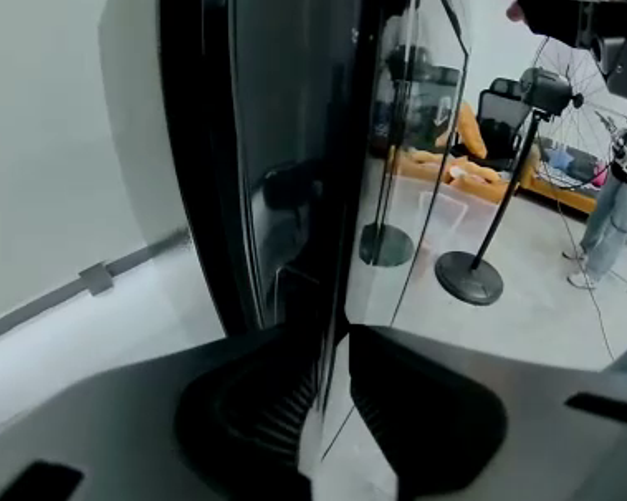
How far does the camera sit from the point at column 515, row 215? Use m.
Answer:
approx. 1.762 meters
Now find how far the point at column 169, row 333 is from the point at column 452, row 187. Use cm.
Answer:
approx. 173.5 centimeters
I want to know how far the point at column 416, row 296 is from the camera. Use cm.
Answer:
approx. 114.9 centimeters
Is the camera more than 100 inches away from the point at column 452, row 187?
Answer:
no
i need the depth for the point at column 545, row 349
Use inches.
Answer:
approx. 34.6 inches
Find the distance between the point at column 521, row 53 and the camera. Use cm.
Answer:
approx. 141.7 centimeters
